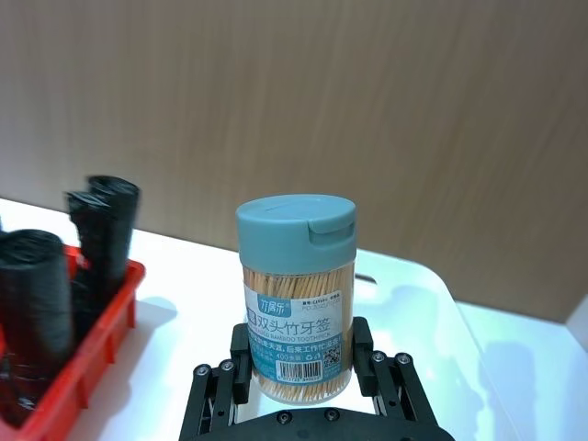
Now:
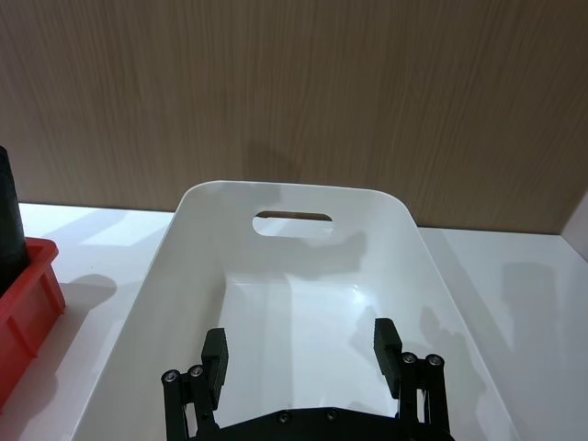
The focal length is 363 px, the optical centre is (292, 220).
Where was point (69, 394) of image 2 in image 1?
[141, 401]
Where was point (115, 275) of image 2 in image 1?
[176, 300]
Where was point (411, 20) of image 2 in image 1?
[461, 129]
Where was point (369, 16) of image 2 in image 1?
[428, 120]
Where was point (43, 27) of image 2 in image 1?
[161, 85]
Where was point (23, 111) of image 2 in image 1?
[121, 145]
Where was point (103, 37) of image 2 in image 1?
[207, 100]
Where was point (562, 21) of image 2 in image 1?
[582, 150]
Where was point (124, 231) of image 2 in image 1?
[181, 261]
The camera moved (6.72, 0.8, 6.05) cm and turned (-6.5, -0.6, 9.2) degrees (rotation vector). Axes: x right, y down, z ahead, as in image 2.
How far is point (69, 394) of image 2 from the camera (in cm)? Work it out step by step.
In image 1: (141, 401)
Lens distortion: small
Without the rotation = (141, 401) rotated by (6.5, 0.6, -9.2) degrees = (179, 372)
Shift in x = 179 - 69 = 110 px
Pixels from centre = 179 - 292 = -113 px
Depth = (focal length * move right - pixels from centre * move ahead) / shift = (363 * 6.72 - (-113) * 6.05) / 110 = (2439.36 - (-683.65)) / 110 = 3123.01 / 110 = 28.4 cm
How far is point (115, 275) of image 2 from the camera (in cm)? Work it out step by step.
In image 1: (176, 300)
Lens distortion: small
Without the rotation = (176, 300) rotated by (6.5, 0.6, -9.2) degrees = (193, 274)
Shift in x = 193 - 115 = 78 px
Pixels from centre = 193 - 292 = -99 px
Depth = (focal length * move right - pixels from centre * move ahead) / shift = (363 * 6.72 - (-99) * 6.05) / 78 = (2439.36 - (-598.95)) / 78 = 3038.31 / 78 = 39.0 cm
